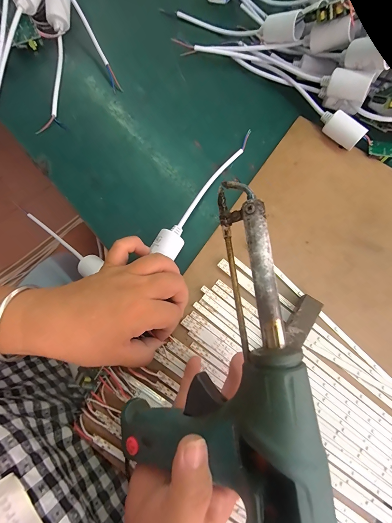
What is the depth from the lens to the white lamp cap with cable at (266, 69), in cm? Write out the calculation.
Opposite edges: (172, 39), (355, 145)
Physical span across the line of sight ≈ 27.0 cm
Span in pixels = √((355 - 172)² + (145 - 39)²) = 211 px
Focal length ≈ 260 px
Distance from the camera = focal length × physical span / span in pixels = 260 × 27.0 / 211 = 33.3 cm
